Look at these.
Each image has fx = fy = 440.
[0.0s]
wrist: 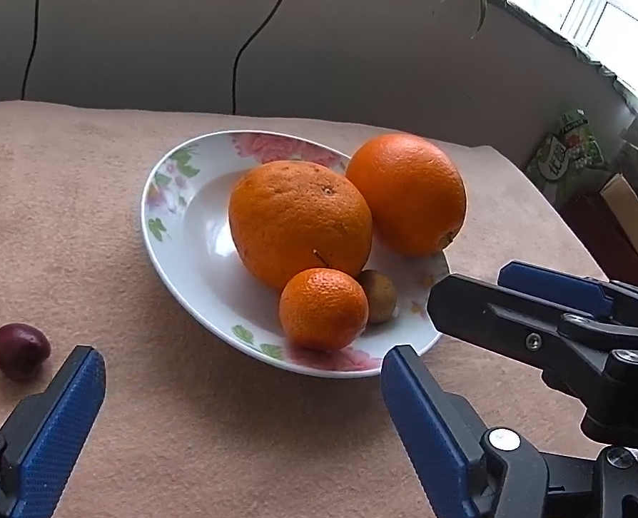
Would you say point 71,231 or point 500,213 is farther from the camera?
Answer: Point 500,213.
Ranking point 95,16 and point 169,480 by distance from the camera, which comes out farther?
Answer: Point 95,16.
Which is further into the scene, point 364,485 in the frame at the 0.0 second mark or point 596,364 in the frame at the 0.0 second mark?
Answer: Point 364,485 in the frame at the 0.0 second mark.
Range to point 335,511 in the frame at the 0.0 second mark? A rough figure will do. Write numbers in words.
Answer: One hundred sixty millimetres.
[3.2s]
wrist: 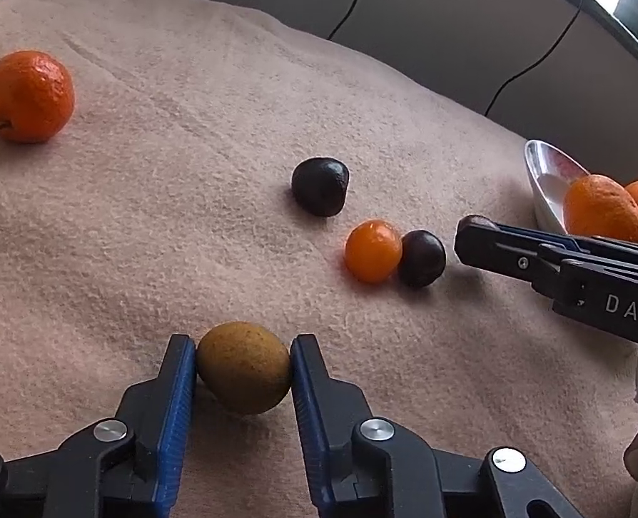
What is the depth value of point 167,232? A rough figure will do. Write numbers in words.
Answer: One hundred fifty-one millimetres.
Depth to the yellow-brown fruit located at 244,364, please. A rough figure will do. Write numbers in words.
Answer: One hundred nine millimetres.
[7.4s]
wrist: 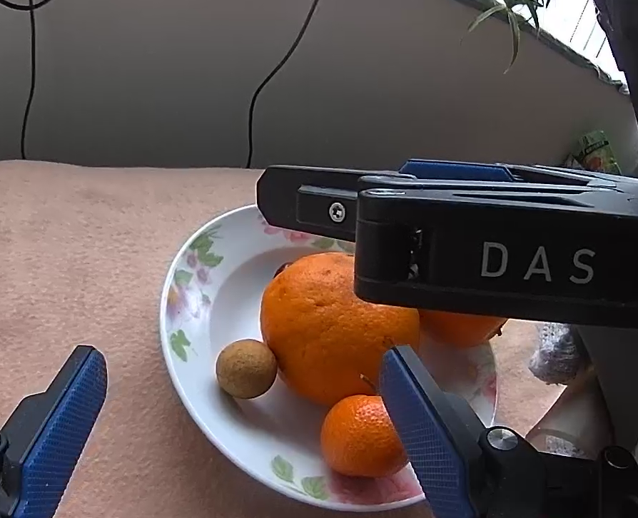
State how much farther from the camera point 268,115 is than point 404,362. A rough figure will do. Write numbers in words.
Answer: Three hundred forty-three millimetres.
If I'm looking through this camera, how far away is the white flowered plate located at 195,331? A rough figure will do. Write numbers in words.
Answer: One hundred eighty-six millimetres.
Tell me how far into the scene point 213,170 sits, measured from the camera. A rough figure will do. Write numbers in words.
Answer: Three hundred fifteen millimetres.
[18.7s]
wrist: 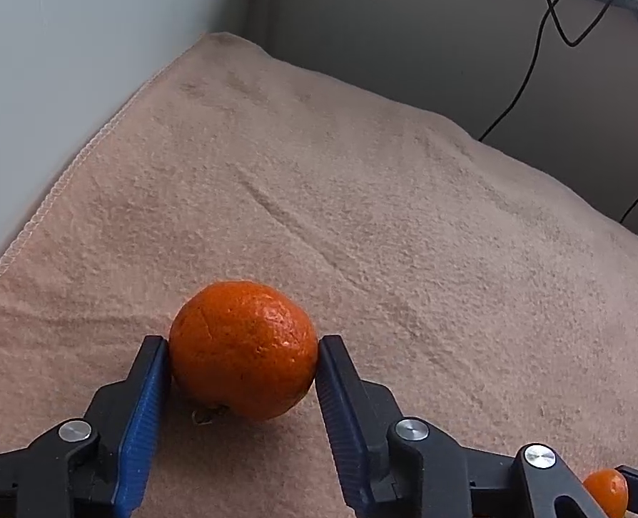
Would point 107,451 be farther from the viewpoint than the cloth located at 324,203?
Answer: No.
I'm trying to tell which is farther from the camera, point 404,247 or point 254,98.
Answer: Point 254,98.
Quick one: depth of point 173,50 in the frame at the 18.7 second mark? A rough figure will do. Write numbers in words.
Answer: Two hundred thirteen millimetres.
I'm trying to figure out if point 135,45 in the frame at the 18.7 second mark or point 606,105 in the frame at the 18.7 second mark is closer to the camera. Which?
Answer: Point 135,45 in the frame at the 18.7 second mark.
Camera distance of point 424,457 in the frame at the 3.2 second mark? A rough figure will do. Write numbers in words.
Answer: Seventy-five millimetres.
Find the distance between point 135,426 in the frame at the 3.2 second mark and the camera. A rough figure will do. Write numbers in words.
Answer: Seventy-eight millimetres.
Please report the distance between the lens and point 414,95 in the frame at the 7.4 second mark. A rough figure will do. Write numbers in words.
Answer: Five hundred nineteen millimetres.
